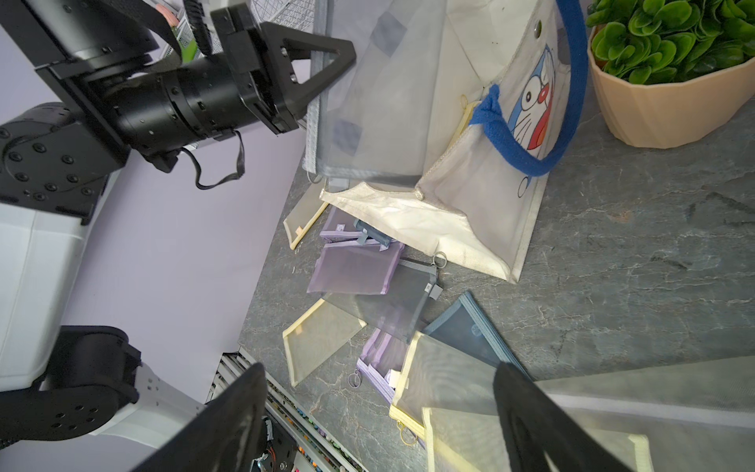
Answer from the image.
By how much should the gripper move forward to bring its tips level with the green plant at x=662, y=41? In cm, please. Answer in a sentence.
The forward offset of the green plant at x=662, y=41 from the gripper's fingertips along the approach axis is 20.5 centimeters.

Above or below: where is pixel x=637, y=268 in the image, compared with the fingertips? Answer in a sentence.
Pixel x=637, y=268 appears above the fingertips in the image.

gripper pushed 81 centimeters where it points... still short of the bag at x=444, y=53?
No.

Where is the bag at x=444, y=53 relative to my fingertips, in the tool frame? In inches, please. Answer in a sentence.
The hand-frame displacement from the fingertips to the bag at x=444, y=53 is 3.2 inches to the right, 4.9 inches up and 13.5 inches forward.

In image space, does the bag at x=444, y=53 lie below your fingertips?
No.

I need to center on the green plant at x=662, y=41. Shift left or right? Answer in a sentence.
From the hand's current position, the green plant at x=662, y=41 is to the right.

